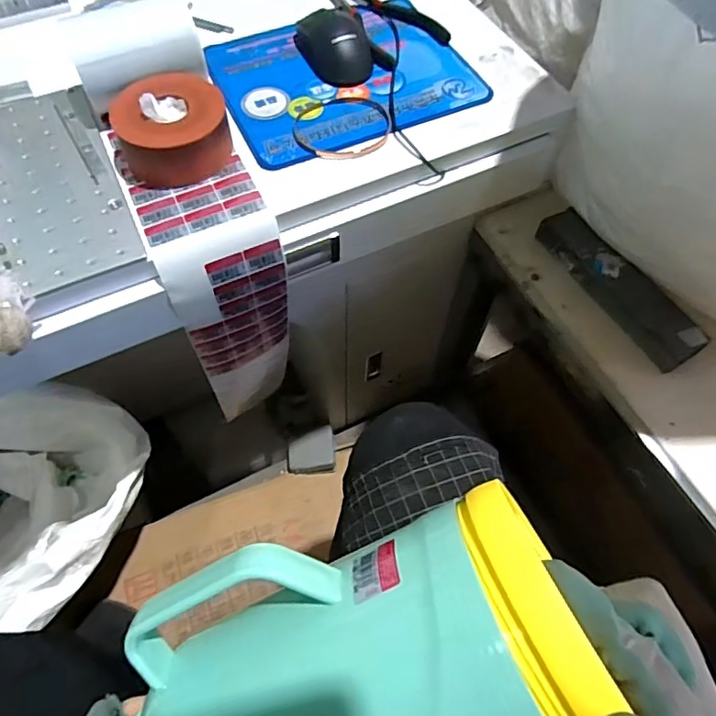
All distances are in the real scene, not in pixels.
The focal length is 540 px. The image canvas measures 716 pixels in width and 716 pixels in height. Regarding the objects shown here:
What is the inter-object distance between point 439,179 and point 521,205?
14.8 cm

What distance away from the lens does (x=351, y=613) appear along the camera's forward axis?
0.257m

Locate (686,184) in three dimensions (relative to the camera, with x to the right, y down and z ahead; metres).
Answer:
(0.255, -0.135, 0.422)

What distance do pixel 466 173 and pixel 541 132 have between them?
0.288 ft

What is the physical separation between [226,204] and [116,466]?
53.0 cm

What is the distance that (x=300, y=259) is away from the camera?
0.513 metres

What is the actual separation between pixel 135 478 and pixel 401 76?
23.19 inches

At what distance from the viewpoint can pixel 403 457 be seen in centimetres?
43.7

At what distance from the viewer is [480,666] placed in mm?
223

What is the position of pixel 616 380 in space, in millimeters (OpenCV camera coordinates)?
(255, 22, 539)

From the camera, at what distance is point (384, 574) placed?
26.4cm

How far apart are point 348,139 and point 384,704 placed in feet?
1.498

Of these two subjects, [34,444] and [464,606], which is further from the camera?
[34,444]

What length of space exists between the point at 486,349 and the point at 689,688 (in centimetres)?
99.2

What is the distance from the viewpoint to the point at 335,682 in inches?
9.59

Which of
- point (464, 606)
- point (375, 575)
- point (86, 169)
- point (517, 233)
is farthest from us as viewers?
point (517, 233)

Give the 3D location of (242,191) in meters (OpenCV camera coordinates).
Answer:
(-0.104, -0.151, 0.482)

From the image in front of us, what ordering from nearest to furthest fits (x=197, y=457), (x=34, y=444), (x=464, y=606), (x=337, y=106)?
(x=464, y=606) < (x=337, y=106) < (x=34, y=444) < (x=197, y=457)

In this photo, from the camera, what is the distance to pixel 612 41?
432 millimetres

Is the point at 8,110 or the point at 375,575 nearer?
the point at 375,575

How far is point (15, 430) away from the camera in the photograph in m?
0.791

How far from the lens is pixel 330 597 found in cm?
26.6

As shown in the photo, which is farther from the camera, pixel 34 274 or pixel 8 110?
pixel 8 110
